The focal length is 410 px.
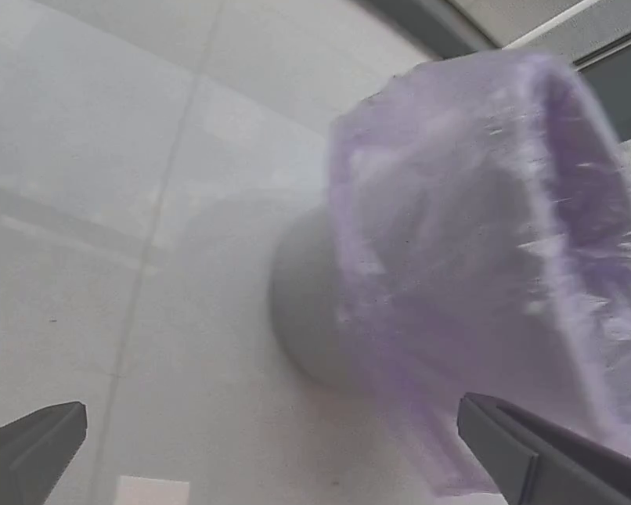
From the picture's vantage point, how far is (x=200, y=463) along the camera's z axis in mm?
276

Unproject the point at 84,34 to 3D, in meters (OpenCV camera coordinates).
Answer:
(-0.187, -0.178, 0.270)

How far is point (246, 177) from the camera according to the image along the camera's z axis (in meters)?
0.342

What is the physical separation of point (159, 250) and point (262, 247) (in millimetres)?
89

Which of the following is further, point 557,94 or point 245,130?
point 245,130

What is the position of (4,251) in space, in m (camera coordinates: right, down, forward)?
(-0.201, 0.004, 0.220)

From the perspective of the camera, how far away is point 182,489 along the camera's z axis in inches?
10.35

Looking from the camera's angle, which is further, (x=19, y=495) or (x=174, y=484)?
(x=174, y=484)

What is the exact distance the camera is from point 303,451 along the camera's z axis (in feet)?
1.069

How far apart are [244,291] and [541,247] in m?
0.232

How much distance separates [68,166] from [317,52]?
29.4 centimetres

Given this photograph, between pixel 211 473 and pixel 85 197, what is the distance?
0.222 m

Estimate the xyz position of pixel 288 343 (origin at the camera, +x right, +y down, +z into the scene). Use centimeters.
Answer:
(-2.2, 7.6, 33.6)

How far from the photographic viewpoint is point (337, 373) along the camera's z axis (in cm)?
32.8

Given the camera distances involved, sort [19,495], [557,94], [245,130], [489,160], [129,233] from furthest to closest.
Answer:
[245,130] → [129,233] → [557,94] → [489,160] → [19,495]

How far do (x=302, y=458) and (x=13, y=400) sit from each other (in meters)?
0.224

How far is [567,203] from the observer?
0.923 feet

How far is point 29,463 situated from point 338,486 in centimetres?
32.6

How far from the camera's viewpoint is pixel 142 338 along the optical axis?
26.9cm

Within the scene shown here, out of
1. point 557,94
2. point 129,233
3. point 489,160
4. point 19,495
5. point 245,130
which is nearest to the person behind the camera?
point 19,495

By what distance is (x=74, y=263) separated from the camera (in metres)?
0.248

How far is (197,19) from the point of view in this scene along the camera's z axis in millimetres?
335

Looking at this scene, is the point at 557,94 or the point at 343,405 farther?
the point at 343,405
